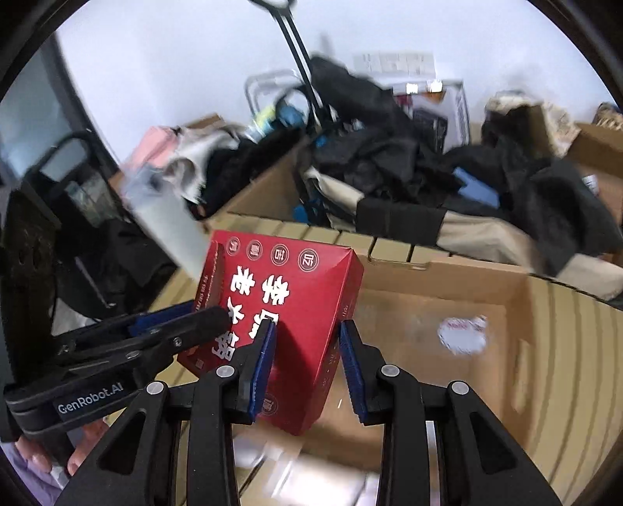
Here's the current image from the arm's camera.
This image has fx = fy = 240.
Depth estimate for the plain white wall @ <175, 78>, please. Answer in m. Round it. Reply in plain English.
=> Along the camera's viewing axis, the plain white wall @ <175, 78> is 0.83 m out.
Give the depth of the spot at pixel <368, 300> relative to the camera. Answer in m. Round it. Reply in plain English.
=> Relative to the camera, the spot at pixel <368, 300> sits at a depth of 0.29 m.
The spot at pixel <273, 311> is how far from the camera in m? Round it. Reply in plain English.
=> The z-distance from the camera to the spot at pixel <273, 311> is 0.14 m.
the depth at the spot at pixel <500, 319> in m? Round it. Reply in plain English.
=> The picture puts the spot at pixel <500, 319> at a depth of 0.21 m.
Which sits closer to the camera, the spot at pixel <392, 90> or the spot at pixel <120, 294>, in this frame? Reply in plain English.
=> Looking at the spot at pixel <392, 90> and the spot at pixel <120, 294>, what sits nearer the lens is the spot at pixel <392, 90>.
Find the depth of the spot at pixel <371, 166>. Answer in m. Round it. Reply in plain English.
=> In this image, the depth of the spot at pixel <371, 166> is roughly 0.43 m.
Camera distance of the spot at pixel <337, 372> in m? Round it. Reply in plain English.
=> Seen from the camera, the spot at pixel <337, 372> lies at a depth of 0.24 m.
